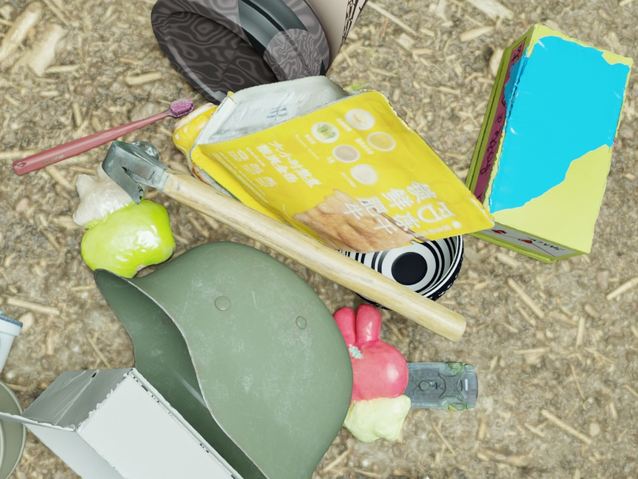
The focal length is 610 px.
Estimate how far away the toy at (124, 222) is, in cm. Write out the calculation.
Endpoints: (100, 166), (100, 269)
Actual size ≈ 10.0 cm
Size in pixels = 269 - 166 = 103 px
Distance = focal length · actual size / size in pixels = 610 · 10.0 / 103 = 59.2 cm
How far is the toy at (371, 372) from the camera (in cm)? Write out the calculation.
Endpoints: (365, 304), (378, 439)
Actual size ≈ 13.3 cm
Size in pixels = √((378 - 365)² + (439 - 304)²) = 136 px
Distance = focal length · actual size / size in pixels = 610 · 13.3 / 136 = 59.7 cm
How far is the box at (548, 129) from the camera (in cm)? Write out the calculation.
Endpoints: (575, 38), (514, 251)
Actual size ≈ 23.3 cm
Size in pixels = √((575 - 514)² + (251 - 38)²) = 222 px
Distance = focal length · actual size / size in pixels = 610 · 23.3 / 222 = 64.0 cm
